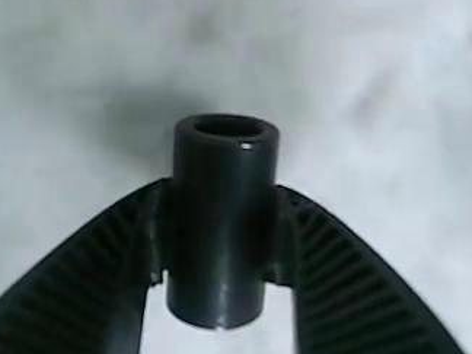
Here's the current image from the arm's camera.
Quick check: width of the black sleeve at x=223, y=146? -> 20 millimeters
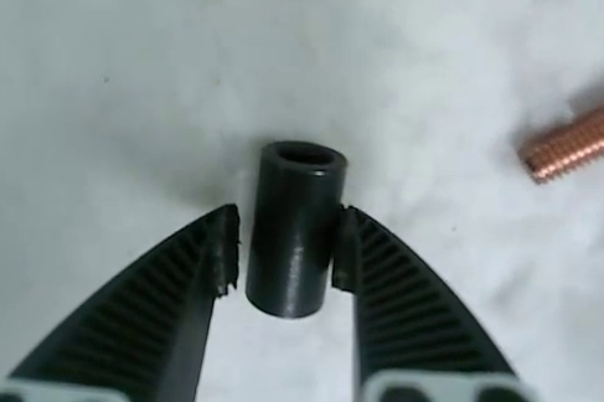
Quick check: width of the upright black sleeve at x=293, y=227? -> 19 millimeters
